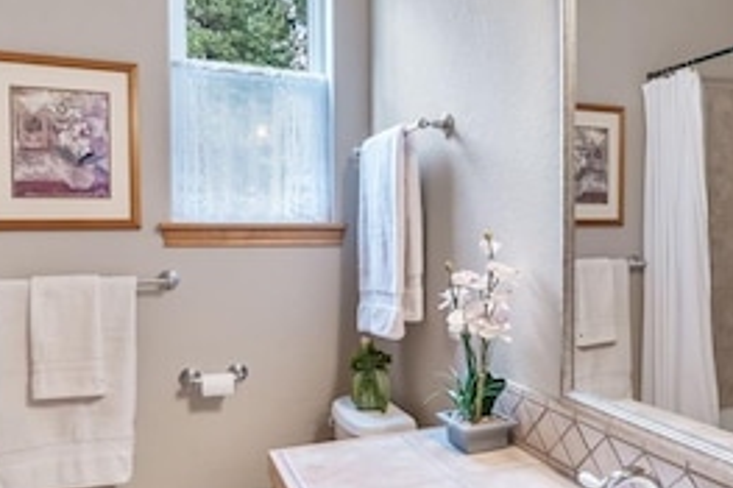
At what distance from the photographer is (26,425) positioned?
6.55ft

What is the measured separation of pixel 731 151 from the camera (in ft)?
2.93

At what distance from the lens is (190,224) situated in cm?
216

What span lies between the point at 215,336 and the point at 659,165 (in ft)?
5.25

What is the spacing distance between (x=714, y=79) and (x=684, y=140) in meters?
0.11

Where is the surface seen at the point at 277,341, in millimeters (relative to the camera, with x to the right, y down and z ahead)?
(-281, 332, 2276)

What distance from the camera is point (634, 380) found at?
109 cm

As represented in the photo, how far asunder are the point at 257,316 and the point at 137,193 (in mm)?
557

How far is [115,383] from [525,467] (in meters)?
1.32

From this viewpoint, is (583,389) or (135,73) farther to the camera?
(135,73)

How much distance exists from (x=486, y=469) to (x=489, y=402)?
186mm

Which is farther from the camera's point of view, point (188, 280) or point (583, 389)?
point (188, 280)

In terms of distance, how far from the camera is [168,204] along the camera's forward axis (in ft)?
7.12

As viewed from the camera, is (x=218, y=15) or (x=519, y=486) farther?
(x=218, y=15)

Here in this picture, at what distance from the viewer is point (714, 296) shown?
94 cm

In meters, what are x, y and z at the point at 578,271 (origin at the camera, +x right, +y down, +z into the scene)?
(0.44, 0.05, 1.22)

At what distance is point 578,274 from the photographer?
1.22m

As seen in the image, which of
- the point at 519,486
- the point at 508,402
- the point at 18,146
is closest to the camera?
the point at 519,486

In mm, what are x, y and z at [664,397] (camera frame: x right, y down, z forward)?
(515, 259, 1024)

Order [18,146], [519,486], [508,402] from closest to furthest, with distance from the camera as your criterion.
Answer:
[519,486] < [508,402] < [18,146]

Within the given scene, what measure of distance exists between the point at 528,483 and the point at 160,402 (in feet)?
4.53

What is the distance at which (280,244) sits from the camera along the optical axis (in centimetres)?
226

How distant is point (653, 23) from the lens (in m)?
1.03
